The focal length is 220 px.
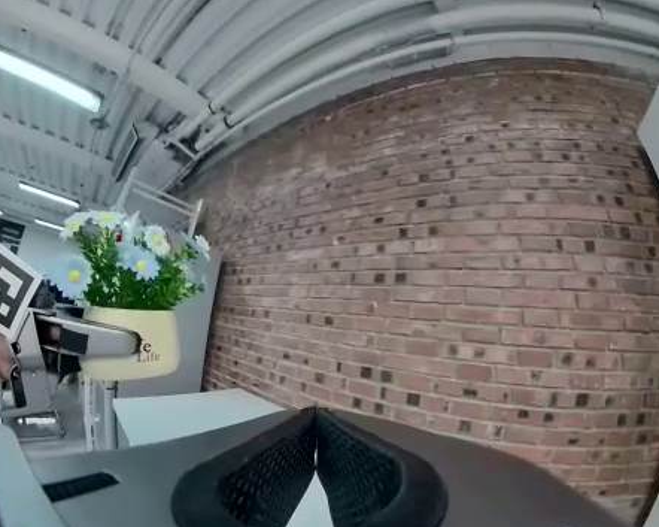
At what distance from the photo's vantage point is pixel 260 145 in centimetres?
162.7

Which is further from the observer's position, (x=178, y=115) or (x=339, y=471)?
(x=178, y=115)

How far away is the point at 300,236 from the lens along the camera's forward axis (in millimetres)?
1102

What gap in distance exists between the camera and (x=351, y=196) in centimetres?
101.9

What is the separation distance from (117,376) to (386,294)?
76.9 cm

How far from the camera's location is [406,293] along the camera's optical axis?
30.07 inches

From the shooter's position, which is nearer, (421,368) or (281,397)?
(421,368)

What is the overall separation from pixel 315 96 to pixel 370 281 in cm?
130.4

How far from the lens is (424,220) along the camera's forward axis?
81.3cm

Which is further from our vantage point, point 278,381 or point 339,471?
point 278,381

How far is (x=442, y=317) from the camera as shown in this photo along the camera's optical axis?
677mm

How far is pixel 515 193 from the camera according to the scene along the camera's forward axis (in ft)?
2.19

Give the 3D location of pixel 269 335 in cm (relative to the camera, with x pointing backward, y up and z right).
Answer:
(-101.8, -33.9, -29.0)

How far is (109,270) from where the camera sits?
0.20 metres

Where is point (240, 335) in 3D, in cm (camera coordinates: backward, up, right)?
(-112.2, -37.8, -48.2)

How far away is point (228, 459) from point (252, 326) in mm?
1133

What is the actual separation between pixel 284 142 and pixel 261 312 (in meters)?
1.13

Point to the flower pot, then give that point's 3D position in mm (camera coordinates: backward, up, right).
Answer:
(128, 324), at (-187, -58, -217)
